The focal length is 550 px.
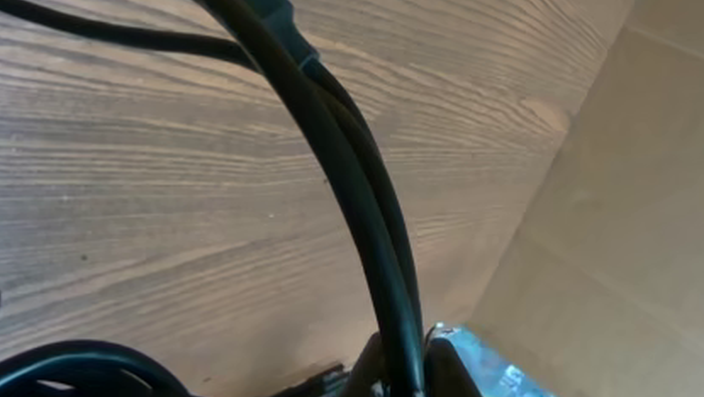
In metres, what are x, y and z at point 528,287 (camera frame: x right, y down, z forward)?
(0.309, 0.156, 0.945)

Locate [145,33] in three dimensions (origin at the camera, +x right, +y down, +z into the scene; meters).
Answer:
(-0.101, -0.082, 0.280)

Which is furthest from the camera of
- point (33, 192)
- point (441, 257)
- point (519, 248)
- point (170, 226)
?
point (519, 248)

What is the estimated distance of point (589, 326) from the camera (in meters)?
0.88

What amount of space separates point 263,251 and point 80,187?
17.0 cm

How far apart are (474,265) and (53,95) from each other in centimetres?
69.7

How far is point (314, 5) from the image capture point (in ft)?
1.16

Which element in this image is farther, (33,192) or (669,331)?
(669,331)

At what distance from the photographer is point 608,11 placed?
2.424ft

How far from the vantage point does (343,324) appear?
628mm

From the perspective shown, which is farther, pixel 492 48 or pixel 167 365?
pixel 492 48

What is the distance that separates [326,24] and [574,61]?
501mm

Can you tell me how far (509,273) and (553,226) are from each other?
0.12 metres

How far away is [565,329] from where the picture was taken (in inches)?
35.75

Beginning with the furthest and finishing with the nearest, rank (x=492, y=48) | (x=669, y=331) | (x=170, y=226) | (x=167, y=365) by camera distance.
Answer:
(x=669, y=331) → (x=492, y=48) → (x=167, y=365) → (x=170, y=226)

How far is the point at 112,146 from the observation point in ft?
1.01

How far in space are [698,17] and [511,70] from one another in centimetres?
39.2

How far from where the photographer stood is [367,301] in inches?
25.28

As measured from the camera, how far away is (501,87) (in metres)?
0.61

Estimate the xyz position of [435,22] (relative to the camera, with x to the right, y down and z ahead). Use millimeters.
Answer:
(71, -149, 456)

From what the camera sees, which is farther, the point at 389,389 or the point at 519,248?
the point at 519,248

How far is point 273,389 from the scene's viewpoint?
0.59 meters

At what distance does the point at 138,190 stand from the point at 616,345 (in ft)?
2.61
